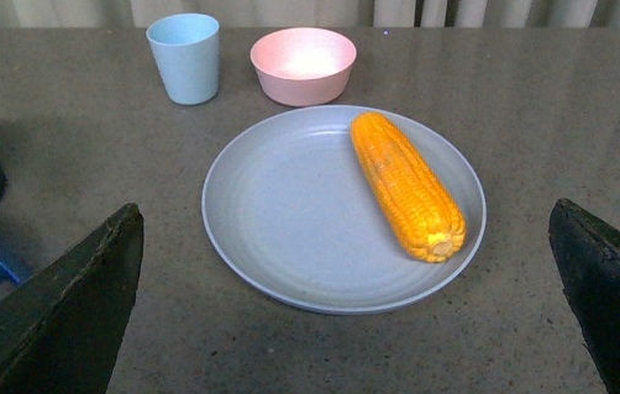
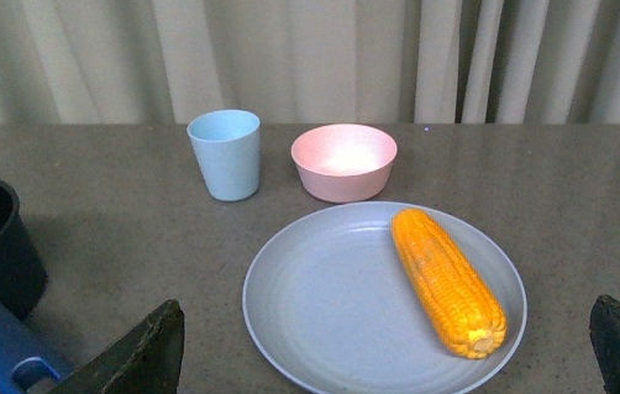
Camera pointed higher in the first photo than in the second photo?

No.

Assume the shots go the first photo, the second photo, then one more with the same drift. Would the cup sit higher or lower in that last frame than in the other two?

Lower.

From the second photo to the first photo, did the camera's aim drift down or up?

Down.

